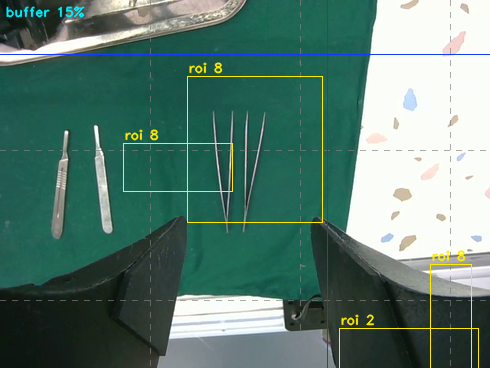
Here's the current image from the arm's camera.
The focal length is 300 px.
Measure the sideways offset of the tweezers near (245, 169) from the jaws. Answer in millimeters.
5 mm left
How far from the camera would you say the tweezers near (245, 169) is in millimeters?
About 299 mm
